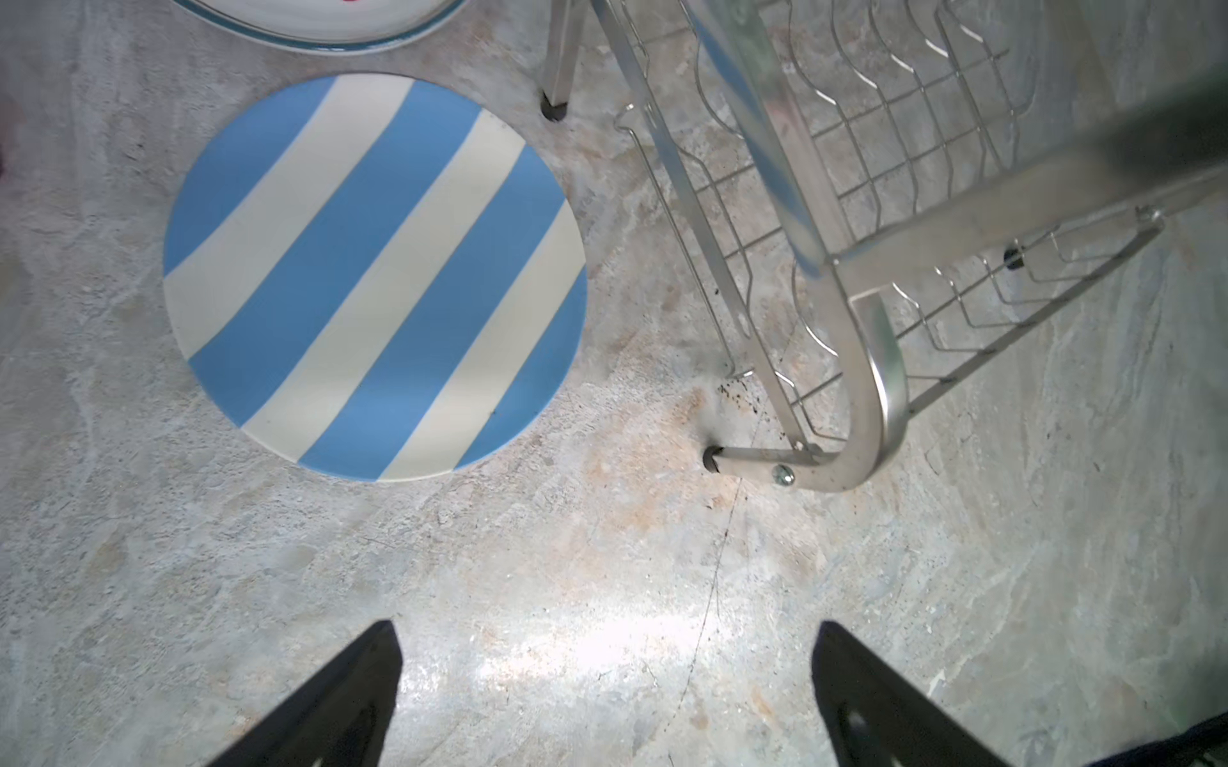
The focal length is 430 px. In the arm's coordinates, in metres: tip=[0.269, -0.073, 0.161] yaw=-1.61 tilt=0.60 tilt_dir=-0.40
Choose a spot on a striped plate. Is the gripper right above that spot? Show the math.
Striped plate: pixel (371, 278)
Going straight down, the gripper lands at: (538, 514)
Error right in the image ≈ -0.090 m
Error up in the image ≈ 0.121 m
Image right, in the arm's axes = (cos(yaw), sin(yaw)) = (cos(-1.61), sin(-1.61)) = (-0.039, -0.999)
Image up, in the arm's axes = (-sin(yaw), cos(yaw)) = (0.999, -0.039)
Move = error right × image right + error up × image up = -0.090 × (-0.039, -0.999) + 0.121 × (0.999, -0.039) = (0.124, 0.085) m
Goal = tip + move = (0.269, -0.073) + (0.124, 0.085) = (0.393, 0.012) m
Distance to move = √(0.124² + 0.085²) = 0.150 m
Lined up (within 0.02 m)? 0.150 ≥ 0.02, so no
